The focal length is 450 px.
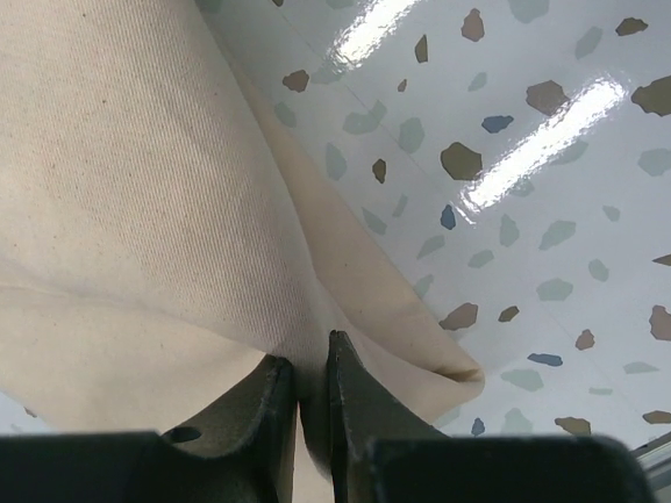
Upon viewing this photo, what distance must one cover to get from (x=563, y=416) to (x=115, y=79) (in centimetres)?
24.3

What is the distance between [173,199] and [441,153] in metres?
0.112

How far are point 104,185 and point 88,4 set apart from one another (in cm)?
5.1

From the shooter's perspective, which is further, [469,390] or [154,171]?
[469,390]

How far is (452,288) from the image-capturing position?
0.693 ft

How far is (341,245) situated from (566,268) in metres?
0.102

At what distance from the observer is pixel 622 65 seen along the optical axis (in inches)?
6.69

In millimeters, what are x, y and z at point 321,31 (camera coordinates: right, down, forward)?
(-6, -88, 182)

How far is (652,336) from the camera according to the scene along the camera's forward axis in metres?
0.204

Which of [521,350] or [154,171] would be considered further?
[521,350]

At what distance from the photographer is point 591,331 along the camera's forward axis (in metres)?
0.208

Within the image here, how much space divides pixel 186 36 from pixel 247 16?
6.1 centimetres

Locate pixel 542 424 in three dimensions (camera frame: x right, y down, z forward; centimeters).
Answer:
(10.7, 9.0, 22.9)

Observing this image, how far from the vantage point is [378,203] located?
0.665 ft

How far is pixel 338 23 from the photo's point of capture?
180 mm

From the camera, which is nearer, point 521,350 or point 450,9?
point 450,9

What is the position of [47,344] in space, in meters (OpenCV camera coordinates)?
(-0.149, 0.048, 0.234)

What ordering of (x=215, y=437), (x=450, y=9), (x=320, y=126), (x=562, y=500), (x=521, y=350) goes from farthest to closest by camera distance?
(x=521, y=350) → (x=320, y=126) → (x=450, y=9) → (x=215, y=437) → (x=562, y=500)

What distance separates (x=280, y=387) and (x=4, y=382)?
0.237 m

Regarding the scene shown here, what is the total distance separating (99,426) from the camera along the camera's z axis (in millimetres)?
253

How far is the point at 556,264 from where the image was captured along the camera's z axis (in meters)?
0.200

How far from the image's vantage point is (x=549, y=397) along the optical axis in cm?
22.3

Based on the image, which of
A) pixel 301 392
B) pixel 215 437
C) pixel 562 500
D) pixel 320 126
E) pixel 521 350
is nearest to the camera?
pixel 562 500
